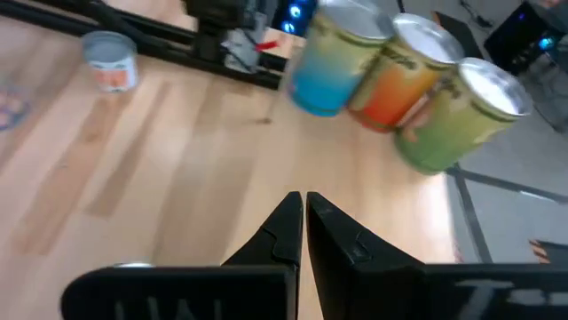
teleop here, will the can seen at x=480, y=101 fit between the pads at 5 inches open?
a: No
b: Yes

b

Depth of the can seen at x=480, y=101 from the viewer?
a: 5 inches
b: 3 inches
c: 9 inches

c

